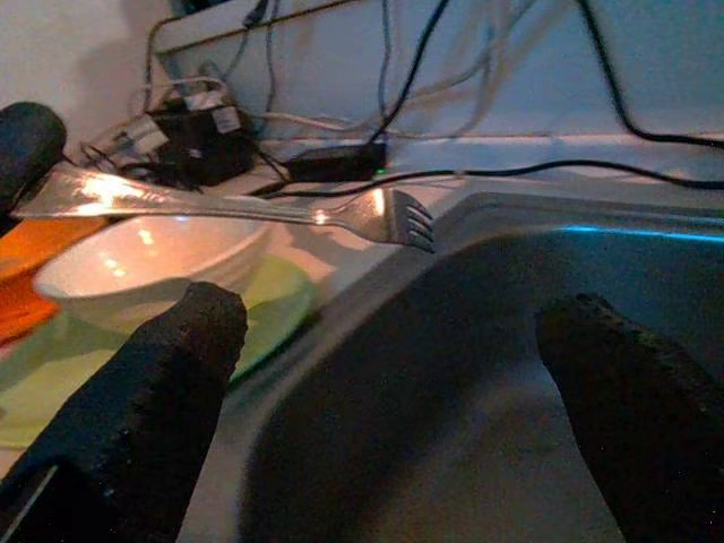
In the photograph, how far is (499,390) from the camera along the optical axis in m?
0.429

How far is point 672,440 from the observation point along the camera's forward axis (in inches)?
2.59

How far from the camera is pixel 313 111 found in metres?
0.630

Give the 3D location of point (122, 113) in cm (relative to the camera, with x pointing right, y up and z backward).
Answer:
(-42.4, 26.8, -78.7)

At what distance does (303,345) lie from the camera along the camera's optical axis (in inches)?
12.13

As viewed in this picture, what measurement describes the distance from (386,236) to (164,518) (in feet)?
0.553

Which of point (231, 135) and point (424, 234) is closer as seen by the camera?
point (424, 234)

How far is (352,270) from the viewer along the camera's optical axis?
0.384 m

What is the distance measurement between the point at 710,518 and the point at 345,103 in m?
0.583

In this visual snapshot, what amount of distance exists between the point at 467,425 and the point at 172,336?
0.388 metres

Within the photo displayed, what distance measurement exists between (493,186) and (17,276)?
0.447m

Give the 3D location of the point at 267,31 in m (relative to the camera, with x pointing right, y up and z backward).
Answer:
(-0.130, 0.317, -0.605)

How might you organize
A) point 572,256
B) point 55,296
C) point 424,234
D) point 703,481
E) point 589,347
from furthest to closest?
point 572,256 > point 55,296 > point 424,234 > point 589,347 > point 703,481

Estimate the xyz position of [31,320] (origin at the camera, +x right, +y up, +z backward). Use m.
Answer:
(-0.294, -0.048, -0.396)

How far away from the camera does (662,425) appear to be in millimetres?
68

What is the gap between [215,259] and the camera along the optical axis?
0.287m

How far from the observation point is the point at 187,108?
0.689m

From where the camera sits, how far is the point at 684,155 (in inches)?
14.85

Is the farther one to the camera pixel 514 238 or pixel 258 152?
pixel 258 152

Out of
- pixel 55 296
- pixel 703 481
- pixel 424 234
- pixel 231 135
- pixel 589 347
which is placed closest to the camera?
pixel 703 481

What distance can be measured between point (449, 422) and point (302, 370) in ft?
0.598

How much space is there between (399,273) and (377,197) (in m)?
0.152
